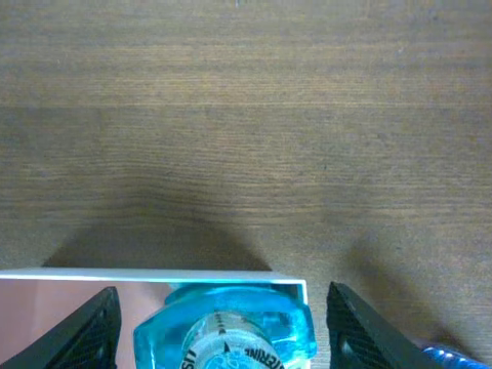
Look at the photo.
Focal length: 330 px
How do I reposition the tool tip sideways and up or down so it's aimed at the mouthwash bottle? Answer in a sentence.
Along its own axes, the gripper should go toward the mouthwash bottle by 0.3 inches to the right and 0.6 inches down.
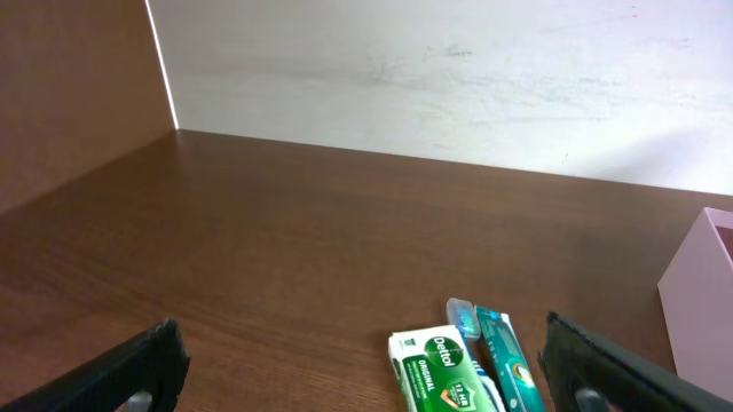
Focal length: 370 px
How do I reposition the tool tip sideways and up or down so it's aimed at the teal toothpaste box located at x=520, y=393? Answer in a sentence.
Along its own axes, the gripper should go toward the teal toothpaste box located at x=520, y=393 by 4.0 inches to the right and 5.8 inches down.
